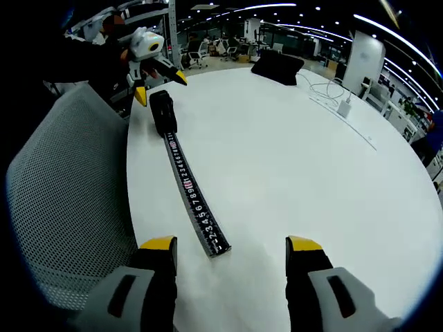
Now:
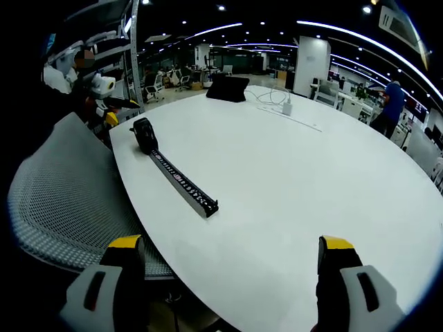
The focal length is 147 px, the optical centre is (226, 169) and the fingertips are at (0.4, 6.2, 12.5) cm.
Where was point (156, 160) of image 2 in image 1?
[169, 149]
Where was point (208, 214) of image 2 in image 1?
[215, 254]
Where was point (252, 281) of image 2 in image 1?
out of view
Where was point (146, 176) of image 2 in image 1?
[152, 169]
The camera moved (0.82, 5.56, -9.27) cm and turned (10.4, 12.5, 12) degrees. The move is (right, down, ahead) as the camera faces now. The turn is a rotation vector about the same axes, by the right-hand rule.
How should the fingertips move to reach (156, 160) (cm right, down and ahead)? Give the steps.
Same point in image 1: (169, 149)
Lens distortion: small
With the camera's turn undone = (169, 149) rotated by (-10.4, -12.5, -12) degrees = (128, 192)
Parallax in y = 192 - 160 = 32 px
Pixels from centre = 192 - 169 = 23 px
Depth = (focal length × move down - pixels from centre × move ahead) / parallax = (147 × 5.56 - 23 × (-9.27)) / 32 = (817.32 - (-213.21)) / 32 = 1030.53 / 32 = 32.2 cm
Right of the camera ≈ -16.7 cm
Down from the camera ≈ -2.4 cm
Offset = (right, down, depth) - fingertips = (-16.7, -2.4, 32.2) - (0.4, 6.2, 12.5) = (-17.1, -8.6, 19.7) cm
Is that point where the fingertips would close? no
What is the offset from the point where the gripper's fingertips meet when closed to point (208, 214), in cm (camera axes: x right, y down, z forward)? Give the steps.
Same point in image 1: (215, 254)
Lens distortion: too large to triangulate
Depth ≈ 21.5 cm
Right of the camera ≈ -2.8 cm
Down from the camera ≈ 6.7 cm
Offset = (right, down, depth) - fingertips = (-2.8, 6.7, 21.5) - (0.4, 6.2, 12.5) = (-3.2, 0.5, 9.0) cm
Is that point where the fingertips would close? no
